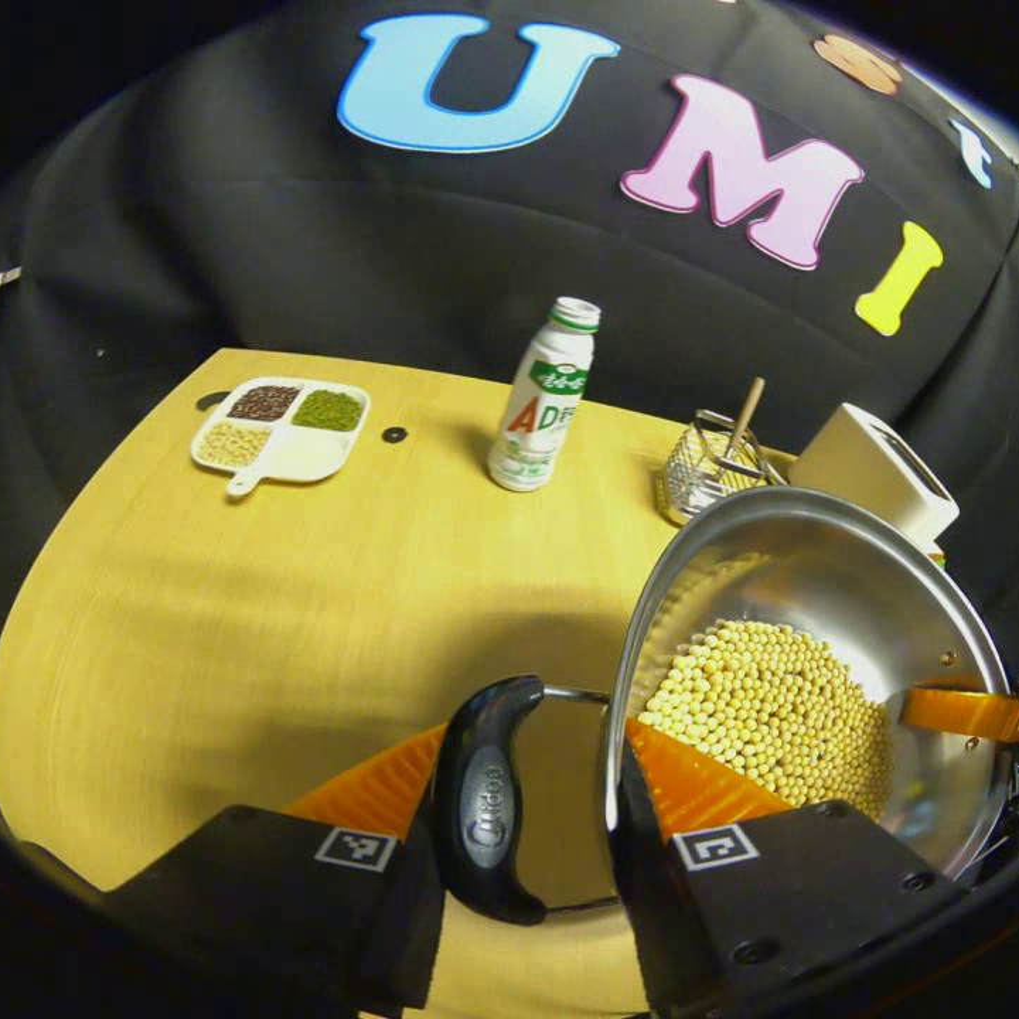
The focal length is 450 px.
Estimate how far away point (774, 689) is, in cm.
20.3
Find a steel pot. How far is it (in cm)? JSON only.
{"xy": [828, 568], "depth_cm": 22.3}
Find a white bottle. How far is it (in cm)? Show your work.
Location: (541, 396)
Opposite edges: (511, 382), (576, 406)
Span in the image = sqrt((576 - 511)^2 + (406 - 382)^2) = 69 px
True span: about 5.9 cm
Distance = focal length * true span / span in the image = 450 * 5.9 / 69 = 38.5 cm
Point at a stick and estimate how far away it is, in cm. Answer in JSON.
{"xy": [749, 409], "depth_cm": 45.1}
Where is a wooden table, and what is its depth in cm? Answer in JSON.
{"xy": [262, 623], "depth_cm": 26.3}
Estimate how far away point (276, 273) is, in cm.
44.3
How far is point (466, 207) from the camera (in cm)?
44.0
